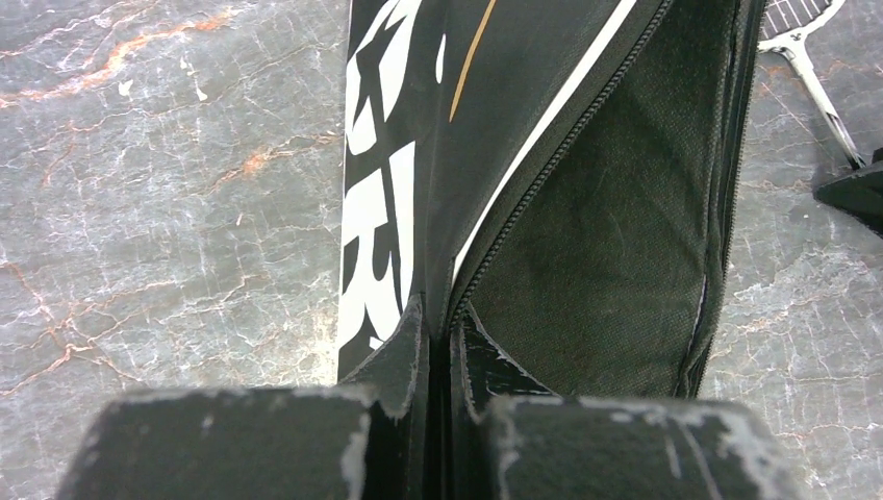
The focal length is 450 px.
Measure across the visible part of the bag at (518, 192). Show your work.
True span ≈ 25.4 cm
Edges: (344, 188), (734, 199)
Apparent span = √((734 - 344)² + (199 - 188)²) = 390 px
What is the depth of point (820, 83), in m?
0.316
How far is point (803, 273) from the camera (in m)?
0.297
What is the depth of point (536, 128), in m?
0.106
